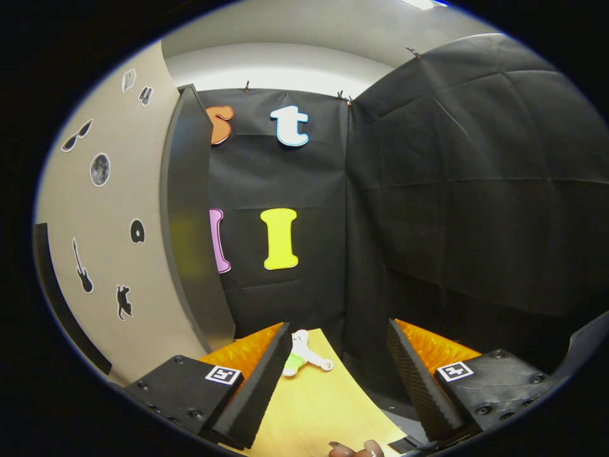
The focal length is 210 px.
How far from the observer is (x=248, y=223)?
2.864 ft

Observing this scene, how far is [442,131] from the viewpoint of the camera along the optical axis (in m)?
0.44

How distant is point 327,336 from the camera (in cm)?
106.1

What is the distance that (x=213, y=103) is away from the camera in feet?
2.44

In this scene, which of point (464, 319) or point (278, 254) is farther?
point (278, 254)

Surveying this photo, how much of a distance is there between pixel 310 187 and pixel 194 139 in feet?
2.04

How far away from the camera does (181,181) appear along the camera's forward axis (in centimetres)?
38.6

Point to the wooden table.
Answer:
(315,406)

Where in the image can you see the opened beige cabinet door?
(112, 254)

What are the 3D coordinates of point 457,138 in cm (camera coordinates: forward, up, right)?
(39.6, 29.8, 41.2)

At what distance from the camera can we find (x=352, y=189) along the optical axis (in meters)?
0.98

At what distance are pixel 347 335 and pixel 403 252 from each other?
758 millimetres

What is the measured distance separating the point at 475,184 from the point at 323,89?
41.66 inches

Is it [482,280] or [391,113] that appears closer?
[482,280]

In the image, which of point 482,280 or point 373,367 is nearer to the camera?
point 482,280

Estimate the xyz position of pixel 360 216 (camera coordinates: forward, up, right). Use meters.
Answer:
(0.937, 0.064, 0.265)

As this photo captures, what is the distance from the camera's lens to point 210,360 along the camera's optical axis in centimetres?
8.1

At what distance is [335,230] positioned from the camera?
3.329 ft

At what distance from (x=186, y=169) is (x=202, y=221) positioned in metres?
0.19
